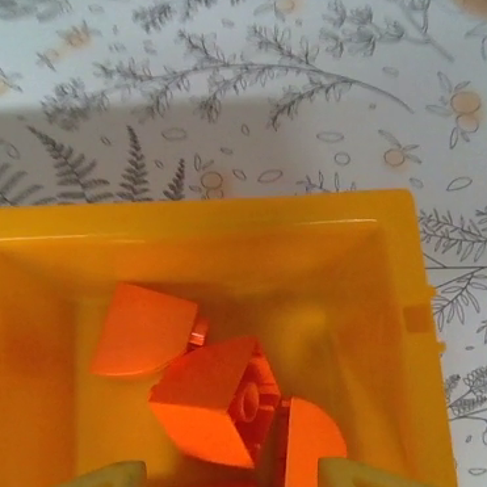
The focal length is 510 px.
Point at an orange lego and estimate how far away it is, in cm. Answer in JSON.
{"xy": [215, 395], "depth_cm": 15.7}
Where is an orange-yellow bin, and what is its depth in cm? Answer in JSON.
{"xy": [318, 276], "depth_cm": 17.5}
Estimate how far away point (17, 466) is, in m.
0.140
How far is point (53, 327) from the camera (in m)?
0.170
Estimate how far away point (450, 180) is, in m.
0.218
